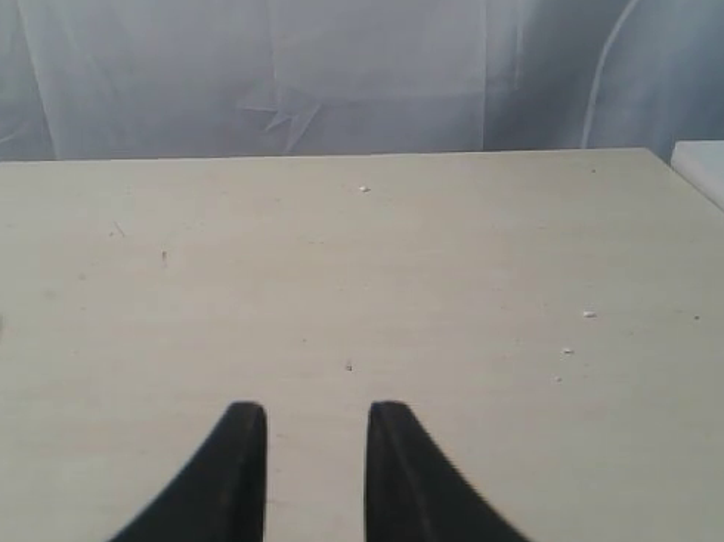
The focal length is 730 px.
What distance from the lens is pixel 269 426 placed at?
378mm

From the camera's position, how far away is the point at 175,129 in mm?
772

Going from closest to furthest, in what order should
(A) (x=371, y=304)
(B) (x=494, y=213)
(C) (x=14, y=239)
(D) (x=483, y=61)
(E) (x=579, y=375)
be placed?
(E) (x=579, y=375) → (A) (x=371, y=304) → (C) (x=14, y=239) → (B) (x=494, y=213) → (D) (x=483, y=61)

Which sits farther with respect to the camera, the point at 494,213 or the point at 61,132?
the point at 61,132

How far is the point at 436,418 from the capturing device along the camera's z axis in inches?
15.28

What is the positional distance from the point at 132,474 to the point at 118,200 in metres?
0.306

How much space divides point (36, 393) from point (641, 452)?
31.8cm

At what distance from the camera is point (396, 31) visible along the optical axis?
0.736 metres

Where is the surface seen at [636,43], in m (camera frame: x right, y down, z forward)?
(0.278, -0.232, 0.761)

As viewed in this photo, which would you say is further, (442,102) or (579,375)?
(442,102)

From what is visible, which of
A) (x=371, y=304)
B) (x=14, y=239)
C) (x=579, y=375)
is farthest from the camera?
(x=14, y=239)

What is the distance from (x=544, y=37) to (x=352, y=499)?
1.861 feet

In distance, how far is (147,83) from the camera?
745 mm

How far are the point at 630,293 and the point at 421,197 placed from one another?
0.189m

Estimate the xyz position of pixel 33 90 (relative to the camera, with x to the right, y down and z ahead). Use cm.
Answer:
(-34.2, -18.8, 74.3)

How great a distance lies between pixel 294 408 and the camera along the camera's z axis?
0.390 m

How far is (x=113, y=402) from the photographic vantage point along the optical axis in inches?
15.32

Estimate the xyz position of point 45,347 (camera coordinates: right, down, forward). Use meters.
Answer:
(-0.188, 0.046, 0.426)

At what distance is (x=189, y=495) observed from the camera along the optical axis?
85 mm

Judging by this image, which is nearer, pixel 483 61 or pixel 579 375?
pixel 579 375

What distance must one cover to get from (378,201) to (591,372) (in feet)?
0.801

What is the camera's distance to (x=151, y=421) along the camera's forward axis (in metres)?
0.377

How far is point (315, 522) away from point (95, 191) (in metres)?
0.391
